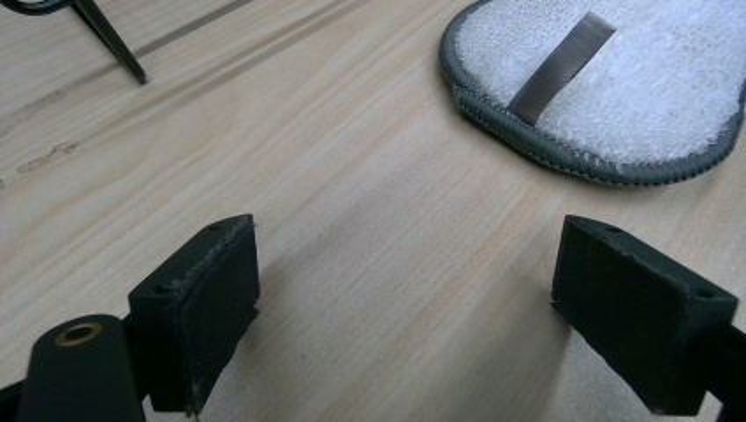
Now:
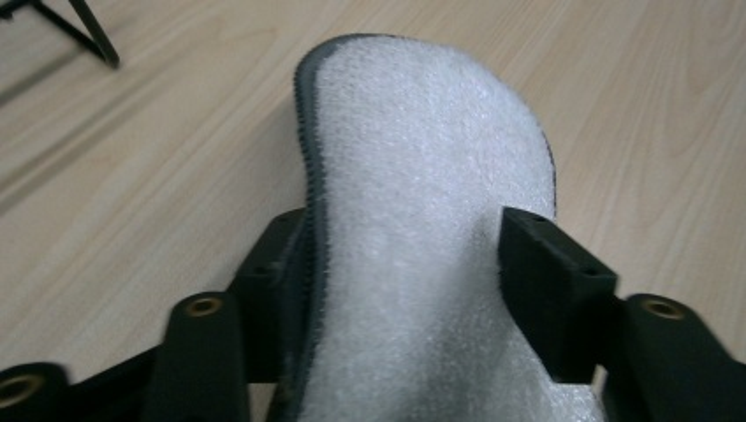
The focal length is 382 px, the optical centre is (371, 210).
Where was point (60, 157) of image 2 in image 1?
[314, 23]
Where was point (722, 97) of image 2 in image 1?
out of view
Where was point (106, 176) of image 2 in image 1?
[349, 38]
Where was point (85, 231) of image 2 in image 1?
[334, 71]
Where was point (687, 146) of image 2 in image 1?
out of view
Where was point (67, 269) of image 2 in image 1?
[322, 94]
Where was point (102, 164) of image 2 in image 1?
[346, 30]
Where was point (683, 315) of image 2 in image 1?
on the gripper
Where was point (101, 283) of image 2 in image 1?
[348, 106]
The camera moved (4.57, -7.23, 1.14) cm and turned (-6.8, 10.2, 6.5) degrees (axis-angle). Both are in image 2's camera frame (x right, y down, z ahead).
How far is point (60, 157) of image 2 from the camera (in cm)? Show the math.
Same point in image 1: (314, 23)
Lens distortion: small
Without the rotation = (314, 23) rotated by (6.8, -10.2, -6.5) degrees = (208, -36)
Shift in y = -36 − 157 = -193 px
Pixels from centre = -36 − 210 = -246 px
Depth = (focal length × move down − pixels from centre × move ahead) ÷ shift = (382 × (-7.23) − (-246) × 1.14) ÷ (-193) = (-2761.86 − (-280.44)) ÷ (-193) = -2481.42 ÷ (-193) = 12.9 cm
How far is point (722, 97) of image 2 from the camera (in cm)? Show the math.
Same point in image 1: out of view, so can't triangulate
Estimated depth ≈ 17.7 cm
